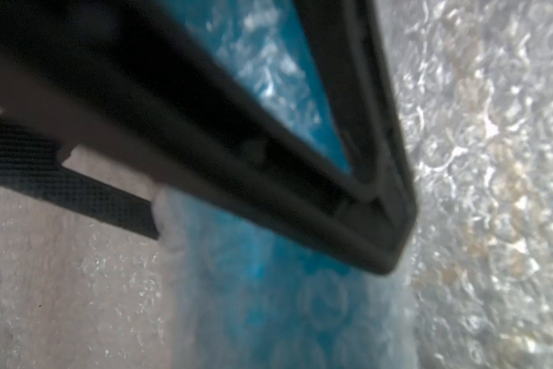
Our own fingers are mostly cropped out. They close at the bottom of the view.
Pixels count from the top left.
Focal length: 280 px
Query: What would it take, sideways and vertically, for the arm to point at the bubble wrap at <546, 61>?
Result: Right by 7.0 centimetres and up by 8.7 centimetres.
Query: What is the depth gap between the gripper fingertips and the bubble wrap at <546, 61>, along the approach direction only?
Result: 2.5 centimetres.
